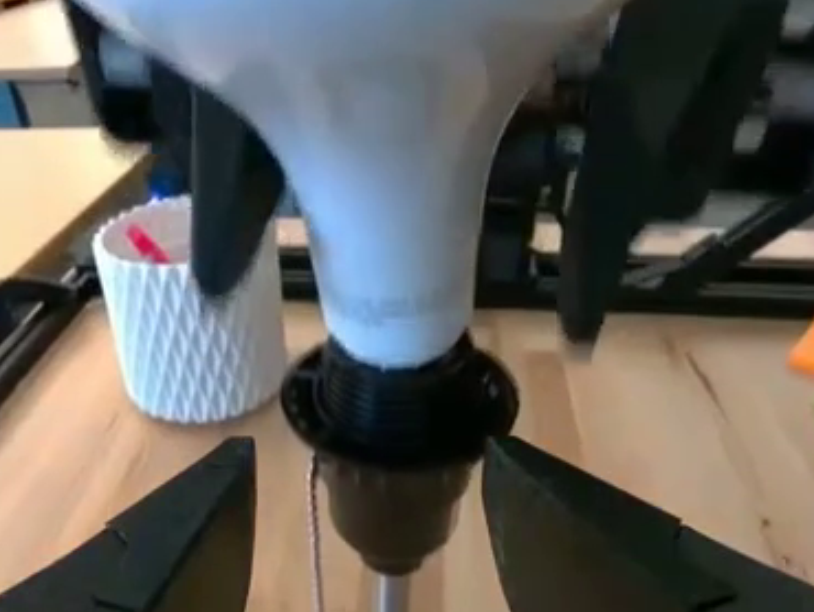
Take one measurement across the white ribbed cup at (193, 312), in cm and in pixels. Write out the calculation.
True size ≈ 15.7 cm
Edge pixels: (177, 198), (209, 422)
Apparent size = √((209 - 177)² + (422 - 198)²) = 226 px
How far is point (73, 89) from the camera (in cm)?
176.6
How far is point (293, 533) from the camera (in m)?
0.404
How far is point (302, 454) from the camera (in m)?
0.459
